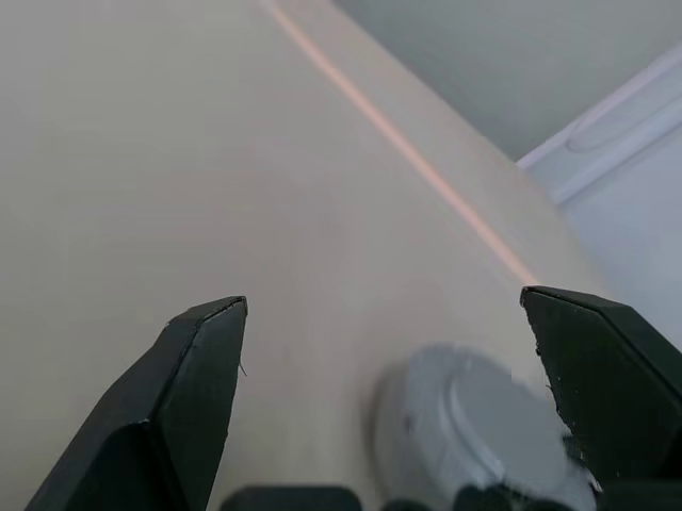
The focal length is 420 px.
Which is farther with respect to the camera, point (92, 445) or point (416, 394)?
point (416, 394)

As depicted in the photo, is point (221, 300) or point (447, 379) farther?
point (447, 379)

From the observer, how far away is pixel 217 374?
80mm

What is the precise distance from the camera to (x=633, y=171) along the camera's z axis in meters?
0.94

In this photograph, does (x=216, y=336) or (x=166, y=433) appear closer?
(x=166, y=433)

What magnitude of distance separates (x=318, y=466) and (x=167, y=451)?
9.4 centimetres

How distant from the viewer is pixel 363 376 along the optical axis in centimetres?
18.7

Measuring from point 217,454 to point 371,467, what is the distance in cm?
10.0

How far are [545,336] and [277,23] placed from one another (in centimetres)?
38.8

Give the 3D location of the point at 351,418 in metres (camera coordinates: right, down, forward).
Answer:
(0.003, 0.064, 0.168)

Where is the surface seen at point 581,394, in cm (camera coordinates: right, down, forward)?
(4.6, 2.6, 8.0)

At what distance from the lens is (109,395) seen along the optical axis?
0.204 feet

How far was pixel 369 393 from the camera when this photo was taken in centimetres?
18.4

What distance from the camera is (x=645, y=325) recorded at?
7.2 centimetres

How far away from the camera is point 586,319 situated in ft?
0.26

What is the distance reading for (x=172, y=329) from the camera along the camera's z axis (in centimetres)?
7.5

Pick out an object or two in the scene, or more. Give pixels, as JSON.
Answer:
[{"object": "lid", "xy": [501, 409]}]

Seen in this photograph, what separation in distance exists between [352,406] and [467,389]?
0.153ft
